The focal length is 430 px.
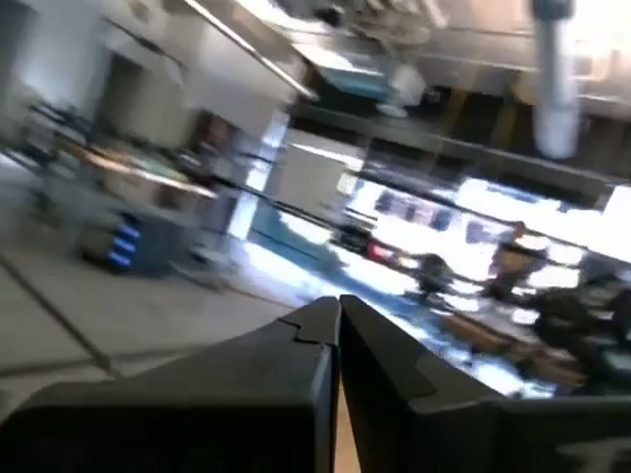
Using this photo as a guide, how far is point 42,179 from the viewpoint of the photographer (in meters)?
3.47

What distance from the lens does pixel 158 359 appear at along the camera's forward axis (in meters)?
2.25

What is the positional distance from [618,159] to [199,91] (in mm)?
3830

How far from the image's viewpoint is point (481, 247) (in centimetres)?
410.7

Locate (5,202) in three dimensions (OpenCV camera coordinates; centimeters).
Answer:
(-267.6, -29.0, 353.9)

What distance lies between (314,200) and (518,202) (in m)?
2.03

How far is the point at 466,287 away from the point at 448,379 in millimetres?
4300

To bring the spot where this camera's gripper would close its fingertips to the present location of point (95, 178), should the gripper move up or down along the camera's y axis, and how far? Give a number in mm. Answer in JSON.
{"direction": "up", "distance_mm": 493}

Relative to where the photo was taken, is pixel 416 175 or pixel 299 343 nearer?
pixel 299 343

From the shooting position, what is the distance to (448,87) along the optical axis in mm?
4448

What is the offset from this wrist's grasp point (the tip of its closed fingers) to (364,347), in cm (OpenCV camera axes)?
(0.4, 0.0, -3.2)

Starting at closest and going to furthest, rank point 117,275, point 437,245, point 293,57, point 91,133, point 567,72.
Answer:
point 567,72 < point 117,275 < point 91,133 < point 437,245 < point 293,57

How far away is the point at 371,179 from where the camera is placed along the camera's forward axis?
15.134ft

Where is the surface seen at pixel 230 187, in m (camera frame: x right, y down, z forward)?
(-0.923, -0.533, 4.587)

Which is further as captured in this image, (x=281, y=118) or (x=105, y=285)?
(x=281, y=118)

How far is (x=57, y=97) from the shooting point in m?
3.43

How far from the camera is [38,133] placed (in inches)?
133.62

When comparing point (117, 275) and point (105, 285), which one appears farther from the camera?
point (117, 275)

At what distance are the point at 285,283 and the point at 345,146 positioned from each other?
1.67 meters

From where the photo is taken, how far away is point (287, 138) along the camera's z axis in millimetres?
5004

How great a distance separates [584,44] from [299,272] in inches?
126.70

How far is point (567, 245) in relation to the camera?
3782 mm

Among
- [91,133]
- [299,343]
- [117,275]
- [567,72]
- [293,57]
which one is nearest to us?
[299,343]

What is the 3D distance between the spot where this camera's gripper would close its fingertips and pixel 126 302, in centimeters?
303.5

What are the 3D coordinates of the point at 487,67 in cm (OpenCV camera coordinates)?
(157.9, -156.0, 399.6)

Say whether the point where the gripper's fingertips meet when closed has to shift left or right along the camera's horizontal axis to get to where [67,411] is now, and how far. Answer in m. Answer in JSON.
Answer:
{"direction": "left", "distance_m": 0.026}

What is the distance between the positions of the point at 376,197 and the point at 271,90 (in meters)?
1.67
